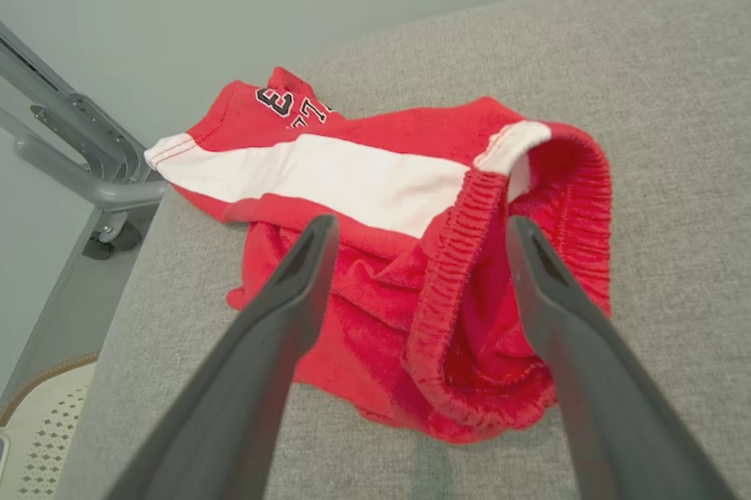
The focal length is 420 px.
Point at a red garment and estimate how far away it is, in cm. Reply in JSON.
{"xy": [422, 174], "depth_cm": 17.3}
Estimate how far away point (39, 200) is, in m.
0.691
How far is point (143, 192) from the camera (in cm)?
79.7
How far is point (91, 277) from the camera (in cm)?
83.5
